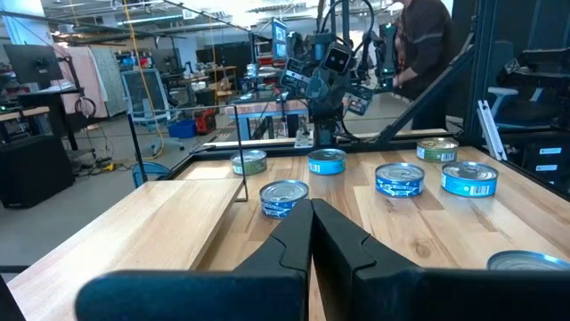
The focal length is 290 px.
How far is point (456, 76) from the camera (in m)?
0.687
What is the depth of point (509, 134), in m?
0.735
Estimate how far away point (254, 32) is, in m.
3.663
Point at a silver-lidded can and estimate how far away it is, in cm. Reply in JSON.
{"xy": [281, 193], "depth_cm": 49.7}
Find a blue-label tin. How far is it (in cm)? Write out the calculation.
Position in the image: (327, 160)
Edges: (308, 161), (346, 161)
Size in the image = 346 − 308 = 38 px
Real size ≈ 8.1 cm
Depth = focal length × real size ÷ size in the image = 290 × 8.1 ÷ 38 = 61.8 cm
